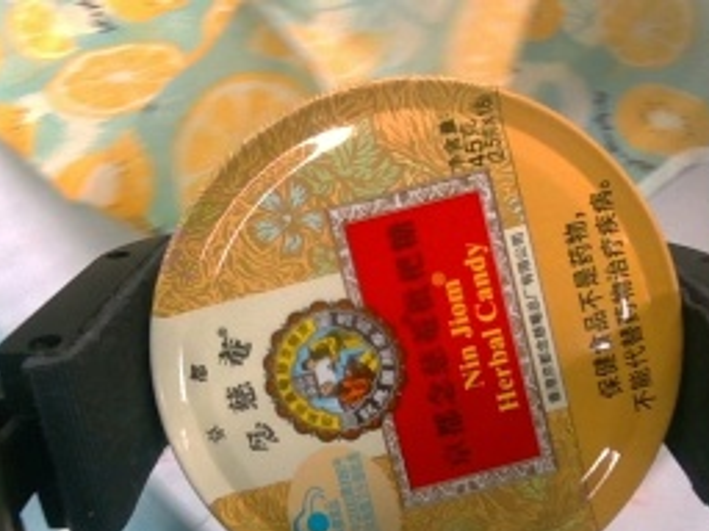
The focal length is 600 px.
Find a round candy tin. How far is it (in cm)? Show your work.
Location: (416, 319)
Edge pixels: (153, 342), (679, 342)
Span in the image = 679 - 153 = 526 px
Physical span ≈ 6.6 cm
Depth = focal length * physical span / span in the image = 600 * 6.6 / 526 = 7.5 cm
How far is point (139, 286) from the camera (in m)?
0.08
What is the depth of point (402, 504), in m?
0.07
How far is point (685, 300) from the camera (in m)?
0.08
